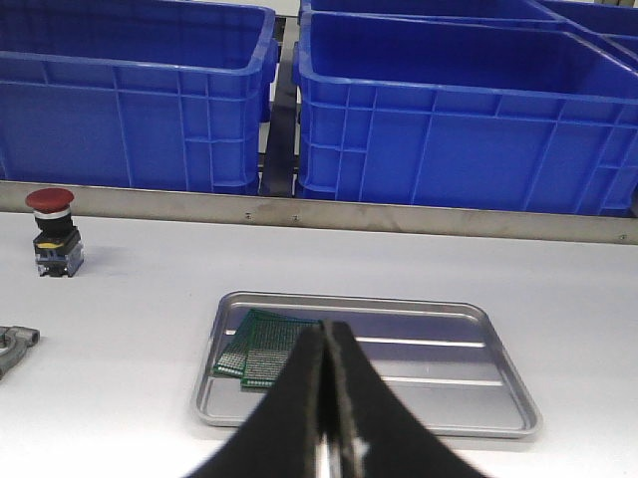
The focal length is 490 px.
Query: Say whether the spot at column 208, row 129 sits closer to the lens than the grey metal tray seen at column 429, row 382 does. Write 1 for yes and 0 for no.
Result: 0
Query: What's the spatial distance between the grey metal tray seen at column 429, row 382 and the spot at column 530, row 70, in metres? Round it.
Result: 0.63 m
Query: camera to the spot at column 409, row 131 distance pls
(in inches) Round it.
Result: 21 in
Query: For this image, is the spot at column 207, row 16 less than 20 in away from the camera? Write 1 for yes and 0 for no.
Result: 0
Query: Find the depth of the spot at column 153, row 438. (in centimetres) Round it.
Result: 31 cm
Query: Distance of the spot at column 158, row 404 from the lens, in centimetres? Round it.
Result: 34 cm
